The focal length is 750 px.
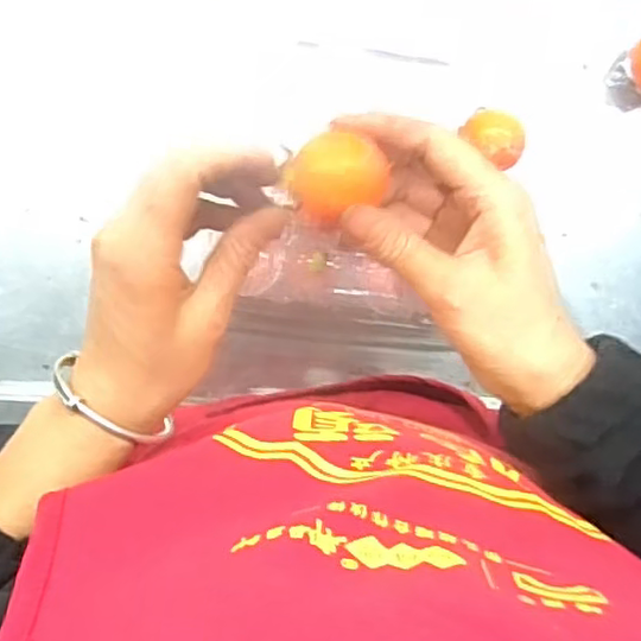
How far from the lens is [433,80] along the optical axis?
550 millimetres

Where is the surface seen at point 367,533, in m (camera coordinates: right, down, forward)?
(0.014, 0.068, 0.248)

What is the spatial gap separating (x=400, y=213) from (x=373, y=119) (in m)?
0.054

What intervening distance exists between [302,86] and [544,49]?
0.609 ft

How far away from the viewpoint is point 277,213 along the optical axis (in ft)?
1.120

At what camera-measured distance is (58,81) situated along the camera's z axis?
1.699 ft

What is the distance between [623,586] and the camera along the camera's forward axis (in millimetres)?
254

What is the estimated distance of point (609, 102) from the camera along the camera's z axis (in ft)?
1.862

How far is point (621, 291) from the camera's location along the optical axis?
0.588 metres

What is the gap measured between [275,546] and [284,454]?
6.4cm

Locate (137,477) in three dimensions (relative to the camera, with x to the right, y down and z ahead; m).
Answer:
(-0.070, 0.058, 0.282)

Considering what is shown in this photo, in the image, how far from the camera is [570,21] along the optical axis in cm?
56.3

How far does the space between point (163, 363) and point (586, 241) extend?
0.385m

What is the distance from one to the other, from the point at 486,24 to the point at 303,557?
0.456 m

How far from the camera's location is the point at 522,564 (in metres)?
0.254

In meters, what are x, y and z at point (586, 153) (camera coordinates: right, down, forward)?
(0.199, -0.127, 0.578)

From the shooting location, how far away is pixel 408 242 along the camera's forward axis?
336 millimetres
